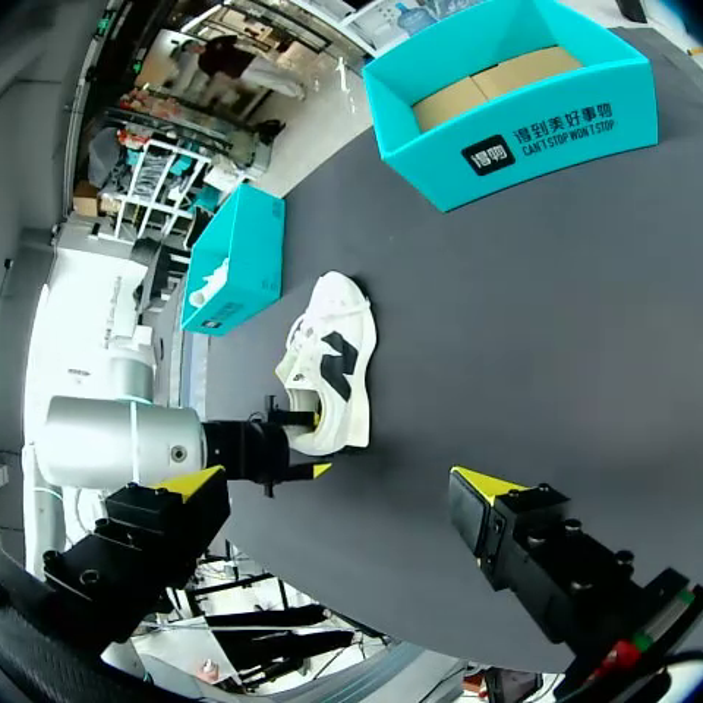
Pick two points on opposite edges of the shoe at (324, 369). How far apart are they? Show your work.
Physical span ≈ 28.2 cm
Edges: (319, 454), (331, 271)
Span in pixels = √((331 - 319)² + (454 - 271)²) = 183 px
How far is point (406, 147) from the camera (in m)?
0.277
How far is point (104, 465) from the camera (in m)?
0.218
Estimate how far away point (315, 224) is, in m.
0.626
